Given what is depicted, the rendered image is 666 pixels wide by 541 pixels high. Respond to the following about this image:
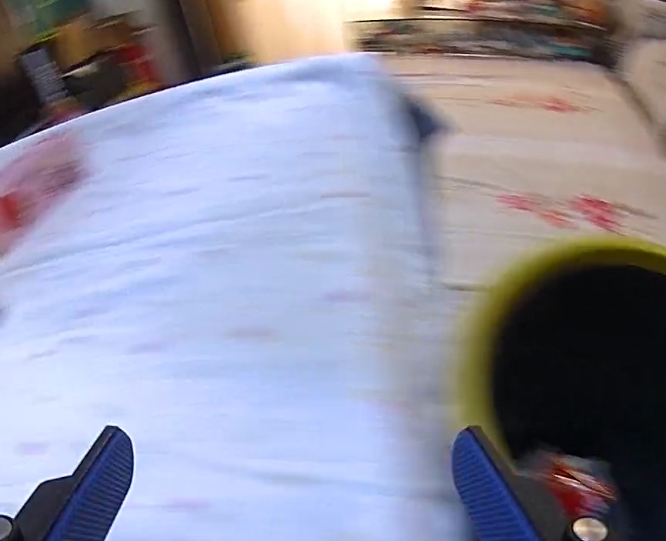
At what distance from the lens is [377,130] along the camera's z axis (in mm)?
387

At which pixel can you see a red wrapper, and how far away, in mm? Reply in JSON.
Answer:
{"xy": [574, 479], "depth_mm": 350}

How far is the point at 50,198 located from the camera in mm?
344

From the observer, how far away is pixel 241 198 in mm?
296

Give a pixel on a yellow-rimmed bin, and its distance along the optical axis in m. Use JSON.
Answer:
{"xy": [636, 391], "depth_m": 0.309}

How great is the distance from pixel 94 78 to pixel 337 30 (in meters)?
1.420

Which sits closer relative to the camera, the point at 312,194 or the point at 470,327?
the point at 470,327

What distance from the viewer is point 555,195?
3.740 feet

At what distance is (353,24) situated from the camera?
2.500 metres

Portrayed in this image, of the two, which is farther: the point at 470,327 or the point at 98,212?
the point at 98,212

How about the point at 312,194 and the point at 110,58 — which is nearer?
the point at 312,194

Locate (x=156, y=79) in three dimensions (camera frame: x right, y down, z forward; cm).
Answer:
(-89.0, -101.2, 220.2)

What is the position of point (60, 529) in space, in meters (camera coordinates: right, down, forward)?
(-0.049, 0.047, 0.066)

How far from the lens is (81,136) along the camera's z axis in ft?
1.417

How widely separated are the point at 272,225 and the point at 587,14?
8.389 ft

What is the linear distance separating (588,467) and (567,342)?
15.9 cm

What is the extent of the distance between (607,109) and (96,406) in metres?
1.879

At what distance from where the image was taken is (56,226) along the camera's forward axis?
1.052ft

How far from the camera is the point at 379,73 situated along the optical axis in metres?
0.424
